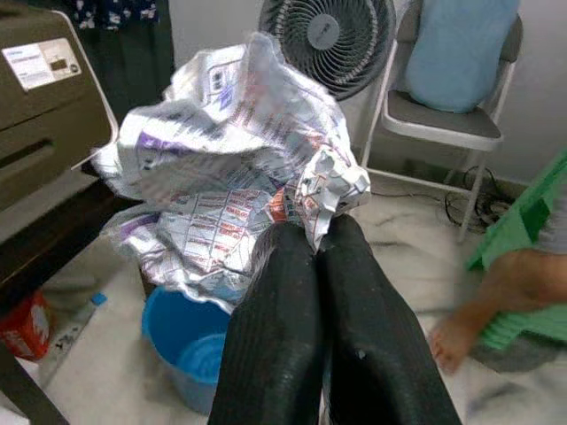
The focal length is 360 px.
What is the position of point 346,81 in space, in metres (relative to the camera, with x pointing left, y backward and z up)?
(-0.118, -0.667, 0.237)

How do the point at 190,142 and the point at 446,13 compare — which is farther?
the point at 446,13

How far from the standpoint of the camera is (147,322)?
67.2 cm

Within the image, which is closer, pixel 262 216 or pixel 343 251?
pixel 343 251

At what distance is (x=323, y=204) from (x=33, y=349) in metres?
0.946

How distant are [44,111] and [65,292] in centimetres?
64.7

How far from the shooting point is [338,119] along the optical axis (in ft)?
0.337

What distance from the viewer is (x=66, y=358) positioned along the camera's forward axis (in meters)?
0.839

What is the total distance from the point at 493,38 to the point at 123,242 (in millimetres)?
1310

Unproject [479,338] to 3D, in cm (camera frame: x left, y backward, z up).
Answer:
(-49.7, -91.4, -32.5)

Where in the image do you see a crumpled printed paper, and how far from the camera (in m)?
(231,169), 0.115 m

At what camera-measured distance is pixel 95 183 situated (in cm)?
59.1

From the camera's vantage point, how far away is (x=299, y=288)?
63 mm

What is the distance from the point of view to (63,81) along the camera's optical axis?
0.496 m

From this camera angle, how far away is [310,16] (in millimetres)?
647

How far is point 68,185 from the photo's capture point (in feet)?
1.738

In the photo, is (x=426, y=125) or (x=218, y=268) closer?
(x=218, y=268)

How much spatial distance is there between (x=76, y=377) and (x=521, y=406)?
101.2cm
